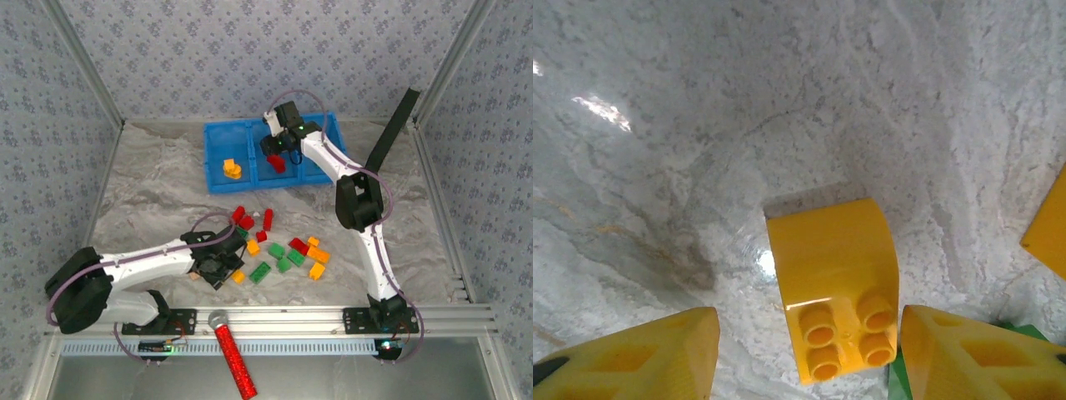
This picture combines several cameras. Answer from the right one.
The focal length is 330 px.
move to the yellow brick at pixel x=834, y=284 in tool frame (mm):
right: 7, up: 18 and back: 4
